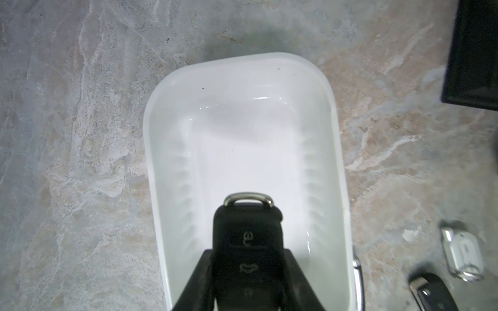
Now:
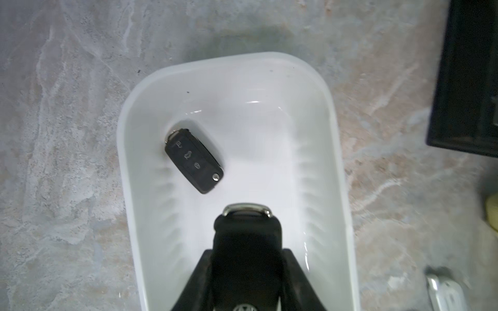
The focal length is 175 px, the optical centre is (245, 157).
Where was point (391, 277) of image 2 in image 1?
[406, 230]
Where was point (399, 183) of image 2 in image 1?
[414, 139]
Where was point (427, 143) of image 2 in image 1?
[442, 100]
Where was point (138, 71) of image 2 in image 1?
[167, 39]
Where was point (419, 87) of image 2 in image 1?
[434, 46]
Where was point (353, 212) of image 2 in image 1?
[368, 168]
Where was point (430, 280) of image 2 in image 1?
[445, 232]
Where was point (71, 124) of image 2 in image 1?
[109, 89]
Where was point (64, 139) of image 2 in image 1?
[103, 103]
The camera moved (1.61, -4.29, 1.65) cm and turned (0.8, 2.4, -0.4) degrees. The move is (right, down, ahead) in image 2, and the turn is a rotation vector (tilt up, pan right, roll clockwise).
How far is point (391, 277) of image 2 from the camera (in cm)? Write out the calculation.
In image 1: (406, 230)
Lens distortion: small, but non-square pixels can throw off triangulation
Estimated depth ≈ 20.0 cm
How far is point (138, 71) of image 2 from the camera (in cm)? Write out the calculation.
In image 1: (167, 39)
Lens distortion: small, but non-square pixels can throw off triangulation
Estimated depth ≈ 19.4 cm
